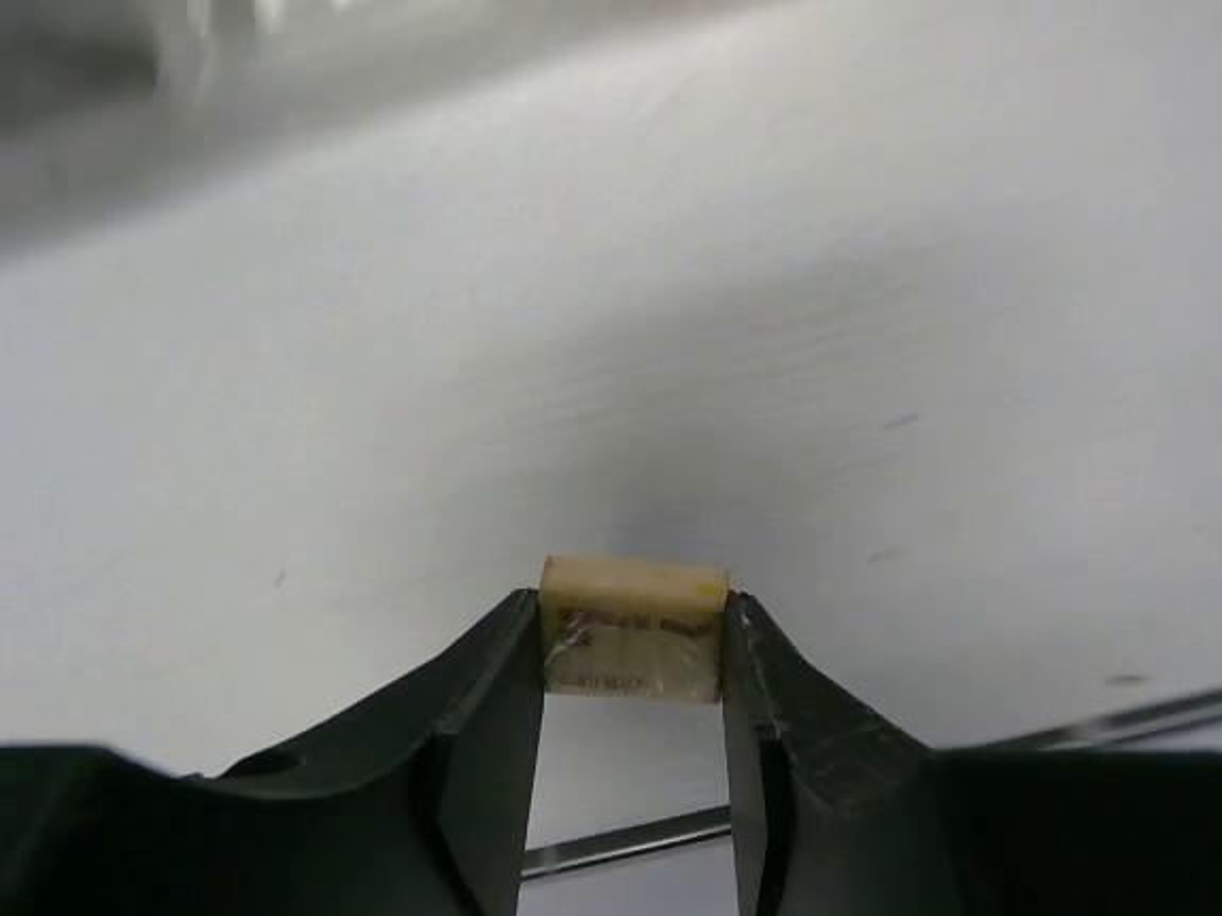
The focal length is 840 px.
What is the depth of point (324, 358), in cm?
17.8
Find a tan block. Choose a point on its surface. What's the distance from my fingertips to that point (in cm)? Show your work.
Where the fingertips would meet: pixel (633, 612), depth ~ 14.9 cm
Tan block: pixel (630, 625), depth ~ 13.4 cm
Ahead = object depth - fingertip depth = 13.4 - 14.9 = -1.5 cm
Right of the fingertips ~ 0.0 cm
Down from the fingertips ~ 0.1 cm
Straight-line distance = sqrt(ahead**2 + right**2 + down**2) = sqrt((-1.5)**2 + 0.0**2 + 0.1**2) = 1.5 cm
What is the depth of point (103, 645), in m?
0.208
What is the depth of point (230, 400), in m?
0.182
